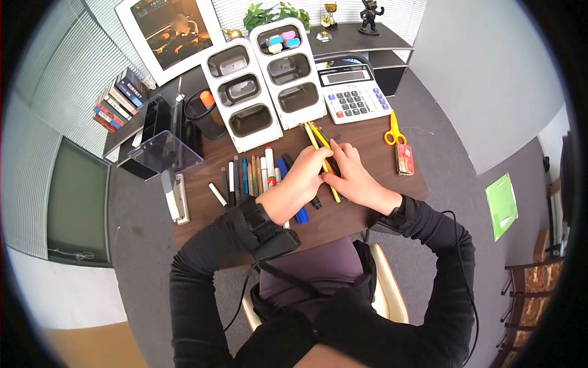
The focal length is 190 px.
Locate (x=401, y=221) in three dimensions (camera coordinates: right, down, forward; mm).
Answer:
(184, 68, 257)

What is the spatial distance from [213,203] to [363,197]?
298mm

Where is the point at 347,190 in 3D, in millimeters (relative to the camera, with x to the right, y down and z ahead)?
(96, 17, 289)

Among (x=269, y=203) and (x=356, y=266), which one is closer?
(x=269, y=203)

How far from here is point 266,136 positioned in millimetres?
384

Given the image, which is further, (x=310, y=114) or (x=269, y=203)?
(x=310, y=114)

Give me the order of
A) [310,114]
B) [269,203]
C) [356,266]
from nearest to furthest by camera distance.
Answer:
[269,203], [310,114], [356,266]

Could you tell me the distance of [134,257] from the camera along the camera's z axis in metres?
1.160

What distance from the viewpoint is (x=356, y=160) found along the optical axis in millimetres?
321

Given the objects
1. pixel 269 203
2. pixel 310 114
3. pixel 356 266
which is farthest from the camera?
pixel 356 266

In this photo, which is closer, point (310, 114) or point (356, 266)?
point (310, 114)

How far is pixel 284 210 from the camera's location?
0.853 feet

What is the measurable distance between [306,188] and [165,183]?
1.038 ft

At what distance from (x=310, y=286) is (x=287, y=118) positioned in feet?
1.336

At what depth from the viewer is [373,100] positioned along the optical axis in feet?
1.290

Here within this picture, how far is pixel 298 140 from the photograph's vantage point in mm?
405

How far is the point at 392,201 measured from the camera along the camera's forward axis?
0.870 feet

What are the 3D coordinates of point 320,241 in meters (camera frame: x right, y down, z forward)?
(0.062, 0.117, 0.336)

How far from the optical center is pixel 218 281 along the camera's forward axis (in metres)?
1.014

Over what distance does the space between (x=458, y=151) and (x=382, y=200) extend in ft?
4.950

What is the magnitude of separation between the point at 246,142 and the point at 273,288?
1.291ft

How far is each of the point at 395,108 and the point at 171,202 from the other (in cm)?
155.2

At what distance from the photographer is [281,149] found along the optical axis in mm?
401
